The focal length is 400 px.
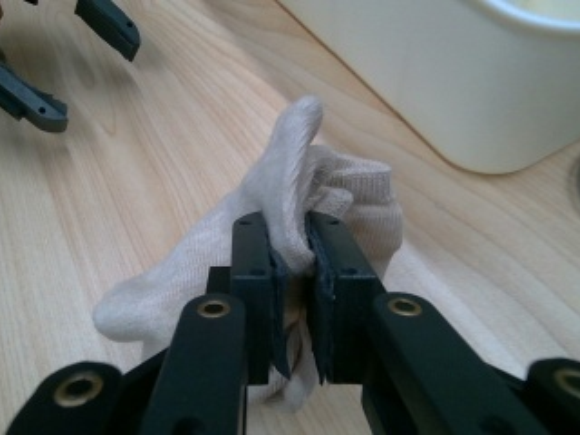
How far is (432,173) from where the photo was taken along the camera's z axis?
0.186 meters

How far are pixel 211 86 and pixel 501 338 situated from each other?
18.9cm

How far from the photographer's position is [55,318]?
15.9 cm

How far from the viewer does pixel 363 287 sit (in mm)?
73

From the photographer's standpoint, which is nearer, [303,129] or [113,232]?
[303,129]

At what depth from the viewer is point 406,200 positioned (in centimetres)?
18.0

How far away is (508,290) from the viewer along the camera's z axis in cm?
15.6

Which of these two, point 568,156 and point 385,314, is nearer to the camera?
point 385,314

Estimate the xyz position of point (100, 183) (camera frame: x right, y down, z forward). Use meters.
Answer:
(-0.098, -0.017, 0.195)

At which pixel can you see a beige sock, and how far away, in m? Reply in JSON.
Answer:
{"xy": [296, 205], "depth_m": 0.094}

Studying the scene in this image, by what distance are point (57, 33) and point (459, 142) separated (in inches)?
11.04

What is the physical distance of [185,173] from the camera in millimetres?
195

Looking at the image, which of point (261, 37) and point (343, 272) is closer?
point (343, 272)

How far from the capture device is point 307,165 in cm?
10.0

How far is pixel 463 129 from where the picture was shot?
167 mm

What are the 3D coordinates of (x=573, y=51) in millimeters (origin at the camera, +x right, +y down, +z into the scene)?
(82, -48, 122)

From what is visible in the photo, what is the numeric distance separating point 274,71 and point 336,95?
4.1cm

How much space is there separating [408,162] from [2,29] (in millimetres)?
314
